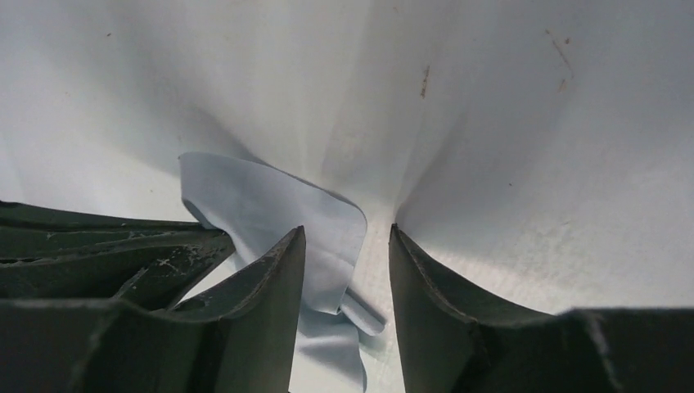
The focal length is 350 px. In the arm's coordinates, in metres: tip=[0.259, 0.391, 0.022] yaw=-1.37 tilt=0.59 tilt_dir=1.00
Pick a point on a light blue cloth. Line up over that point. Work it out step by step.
Light blue cloth: at (244, 198)
Going straight down, the gripper lands at: (355, 225)
Error right in the picture ≈ -0.052 m
Error up in the picture ≈ 0.006 m
Picture right, in the arm's axes = (cos(yaw), sin(yaw)) = (cos(-1.37), sin(-1.37)) = (0.199, -0.980)
Picture up, in the arm's axes = (-sin(yaw), cos(yaw)) = (0.980, 0.199)
Move = error right * picture right + error up * picture up = -0.052 * (0.199, -0.980) + 0.006 * (0.980, 0.199) = (-0.004, 0.052) m
New position = tip + move = (0.259, 0.391) + (-0.004, 0.052) = (0.255, 0.443) m
Length of the move = sqrt((-0.004)^2 + 0.052^2) = 0.052 m
Already lined up (within 0.02 m)? 0.052 >= 0.02, so no
